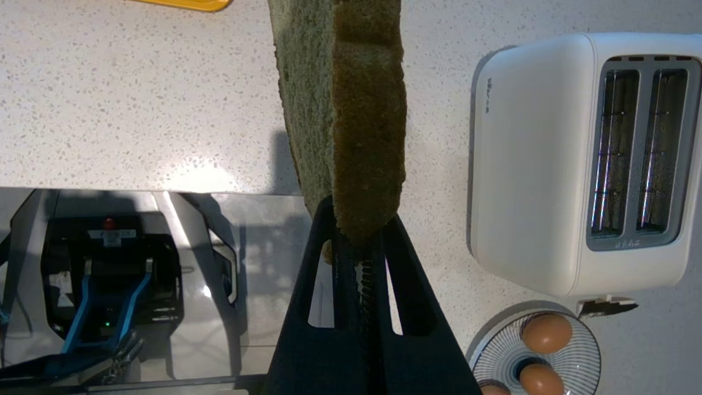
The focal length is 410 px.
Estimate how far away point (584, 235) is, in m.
0.321
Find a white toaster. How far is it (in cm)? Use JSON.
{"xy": [541, 164], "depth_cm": 34.3}
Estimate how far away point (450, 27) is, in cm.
43.4
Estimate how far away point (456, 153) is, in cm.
46.0
